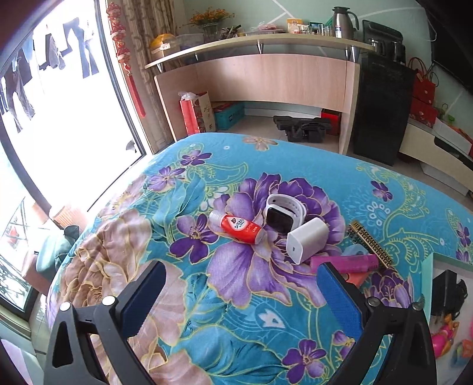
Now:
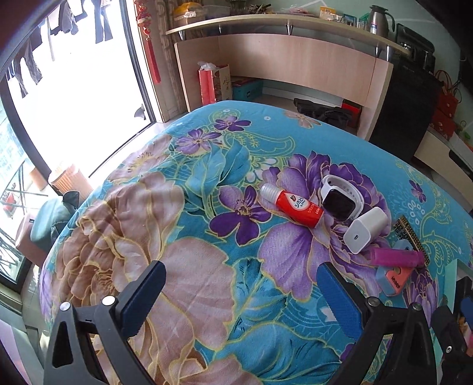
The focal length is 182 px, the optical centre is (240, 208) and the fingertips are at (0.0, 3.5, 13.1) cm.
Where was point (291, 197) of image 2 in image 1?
[232, 220]
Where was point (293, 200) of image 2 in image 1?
[233, 222]
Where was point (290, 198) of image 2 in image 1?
[230, 221]
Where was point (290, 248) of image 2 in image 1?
[232, 263]
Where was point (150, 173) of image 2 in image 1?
[128, 210]
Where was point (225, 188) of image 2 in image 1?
[181, 218]
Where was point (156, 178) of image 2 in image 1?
[132, 213]
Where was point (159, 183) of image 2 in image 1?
[134, 218]
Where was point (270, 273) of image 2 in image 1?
[214, 285]
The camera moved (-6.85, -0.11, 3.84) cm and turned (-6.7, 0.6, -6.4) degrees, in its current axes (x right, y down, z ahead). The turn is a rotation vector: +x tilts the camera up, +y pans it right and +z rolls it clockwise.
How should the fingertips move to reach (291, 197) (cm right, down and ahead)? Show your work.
Match in image 1: (232, 220)
Lens distortion: small
Corrected for the turn = (232, 220) rotated by (6.7, -0.6, 6.4) degrees = (230, 198)
Shift in x = 230 − 291 = -61 px
Pixels from centre = 230 − 240 = -10 px
Depth = (focal length × move right − pixels from centre × move ahead) ÷ shift = (182 × (-6.85) − (-10) × 3.84) ÷ (-61) = (-1246.7 − (-38.4)) ÷ (-61) = -1208.3 ÷ (-61) = 19.8 cm
Right of the camera ≈ 5.8 cm
Down from the camera ≈ -1.2 cm
From the fingertips = (right, down, depth) − fingertips = (5.8, -1.2, 19.8) − (0.0, 3.5, 13.1) = (5.8, -4.7, 6.7) cm
If I closed now, would that point be between the fingertips? no
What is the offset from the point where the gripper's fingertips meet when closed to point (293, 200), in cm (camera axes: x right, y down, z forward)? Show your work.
Match in image 1: (233, 222)
Lens distortion: small
Corrected for the turn = (233, 222) rotated by (6.7, -0.6, 6.4) degrees = (231, 200)
Shift in x = 231 − 293 = -62 px
Pixels from centre = 231 − 240 = -9 px
Depth = (focal length × move right − pixels from centre × move ahead) ÷ shift = (182 × (-6.85) − (-9) × 3.84) ÷ (-62) = (-1246.7 − (-34.56)) ÷ (-62) = -1212.14 ÷ (-62) = 19.6 cm
Right of the camera ≈ 6.0 cm
Down from the camera ≈ -0.9 cm
From the fingertips = (right, down, depth) − fingertips = (6.0, -0.9, 19.6) − (0.0, 3.5, 13.1) = (6.0, -4.4, 6.5) cm
If I closed now, would that point be between the fingertips? no
